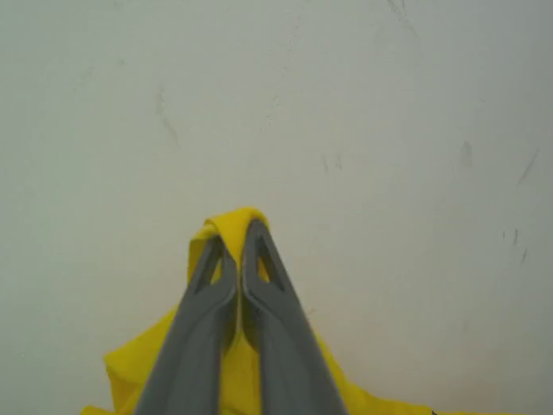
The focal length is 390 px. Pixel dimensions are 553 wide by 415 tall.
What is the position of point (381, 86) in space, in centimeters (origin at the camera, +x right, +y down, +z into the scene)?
(6.2, -7.2, 23.3)

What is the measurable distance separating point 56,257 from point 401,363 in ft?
0.780

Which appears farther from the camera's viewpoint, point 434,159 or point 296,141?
point 434,159

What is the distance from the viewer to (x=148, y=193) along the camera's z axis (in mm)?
208

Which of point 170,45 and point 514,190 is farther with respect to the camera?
point 514,190

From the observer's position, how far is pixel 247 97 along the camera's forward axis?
0.210 meters

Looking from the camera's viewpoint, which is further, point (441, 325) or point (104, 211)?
point (441, 325)

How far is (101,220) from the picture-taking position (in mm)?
204

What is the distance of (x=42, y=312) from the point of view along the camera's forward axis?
208 millimetres

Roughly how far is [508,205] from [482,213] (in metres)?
0.023

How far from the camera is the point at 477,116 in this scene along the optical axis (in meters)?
0.260

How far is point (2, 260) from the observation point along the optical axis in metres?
0.194

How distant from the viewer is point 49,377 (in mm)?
219

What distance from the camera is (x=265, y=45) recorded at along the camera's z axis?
0.207 metres

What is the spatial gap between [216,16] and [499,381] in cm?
34.3

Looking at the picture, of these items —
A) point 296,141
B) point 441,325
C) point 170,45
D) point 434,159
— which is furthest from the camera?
point 441,325

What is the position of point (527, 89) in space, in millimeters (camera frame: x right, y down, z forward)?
(169, -80, 268)

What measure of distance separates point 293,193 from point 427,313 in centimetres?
13.8

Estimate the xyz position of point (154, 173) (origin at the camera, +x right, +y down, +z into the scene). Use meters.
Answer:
(-0.065, -0.018, 0.206)

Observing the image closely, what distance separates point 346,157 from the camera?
238 millimetres

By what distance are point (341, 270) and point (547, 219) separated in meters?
0.168

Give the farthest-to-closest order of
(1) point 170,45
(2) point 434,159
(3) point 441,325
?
(3) point 441,325, (2) point 434,159, (1) point 170,45

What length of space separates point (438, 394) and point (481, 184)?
6.37 inches
